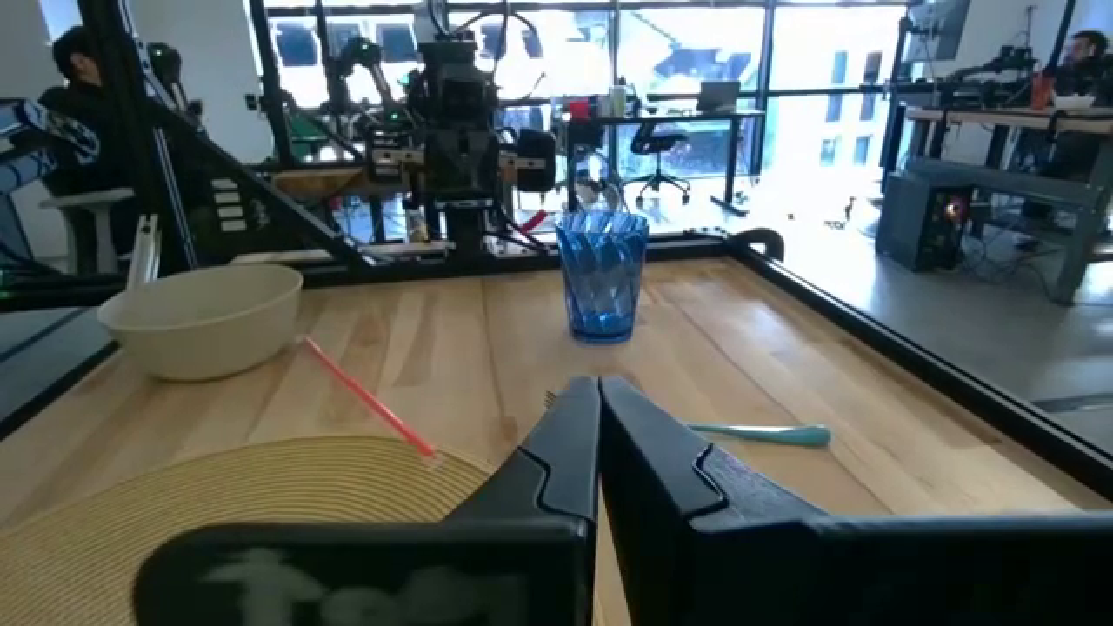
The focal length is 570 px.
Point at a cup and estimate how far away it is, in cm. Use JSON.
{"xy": [600, 235], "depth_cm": 51.2}
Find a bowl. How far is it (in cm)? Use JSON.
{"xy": [186, 329], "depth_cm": 46.4}
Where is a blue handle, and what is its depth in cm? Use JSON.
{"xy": [797, 435], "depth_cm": 39.7}
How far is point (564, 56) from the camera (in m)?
4.352
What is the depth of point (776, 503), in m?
0.061
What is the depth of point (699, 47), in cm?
438.8
